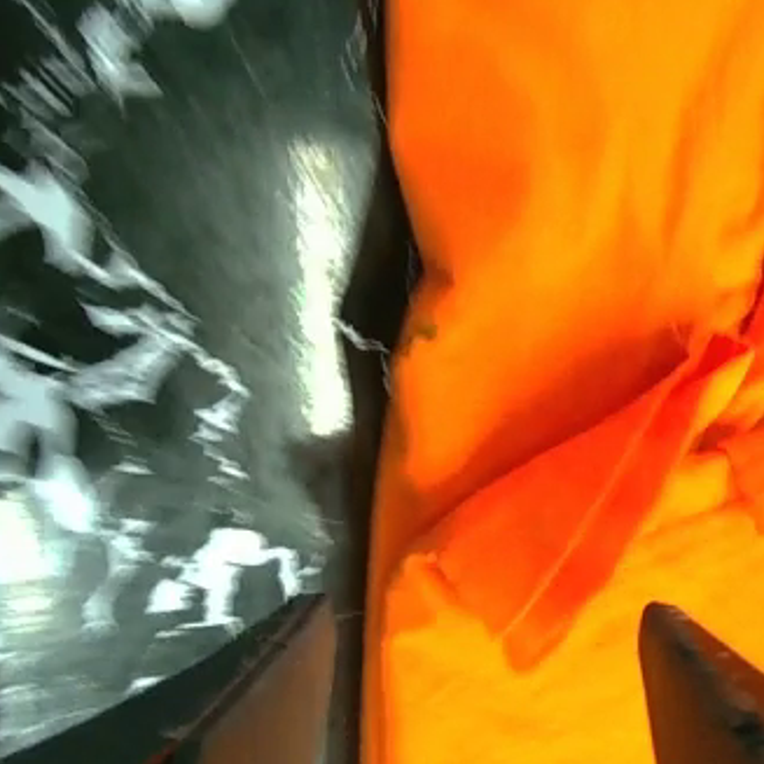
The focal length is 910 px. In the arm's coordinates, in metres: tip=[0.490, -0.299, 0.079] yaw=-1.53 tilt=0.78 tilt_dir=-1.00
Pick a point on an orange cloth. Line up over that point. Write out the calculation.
Orange cloth: pixel (610, 283)
Spot straight below the gripper: (303, 487)
Offset right in the picture: about 0.069 m
Offset up in the picture: about 0.035 m
Picture right, in the arm's axes = (cos(yaw), sin(yaw)) = (cos(-1.53), sin(-1.53)) = (0.041, -0.999)
Picture up, in the arm's axes = (-sin(yaw), cos(yaw)) = (0.999, 0.041)
Move = offset right * picture right + offset up * picture up = 0.069 * (0.041, -0.999) + 0.035 * (0.999, 0.041) = (0.038, -0.067) m
Goal = tip + move = (0.490, -0.299) + (0.038, -0.067) = (0.528, -0.366) m
Length of the move = sqrt(0.038^2 + (-0.067)^2) = 0.077 m
Lined up already (within 0.02 m)? 0.077 >= 0.02, so no
